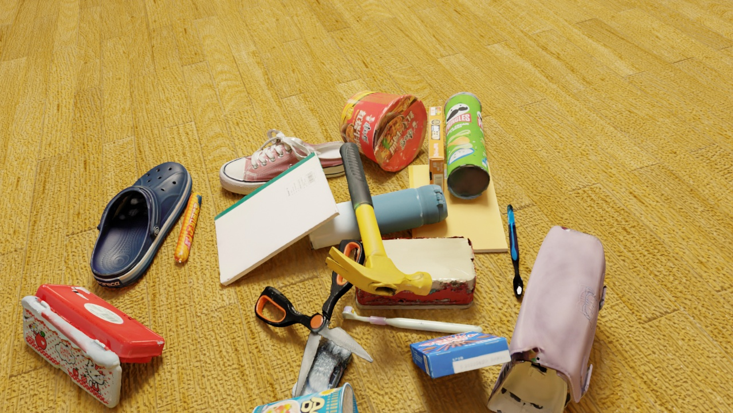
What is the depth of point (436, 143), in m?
0.899
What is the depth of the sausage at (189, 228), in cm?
87.2
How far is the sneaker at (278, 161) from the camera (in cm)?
93.0
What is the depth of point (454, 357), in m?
0.595
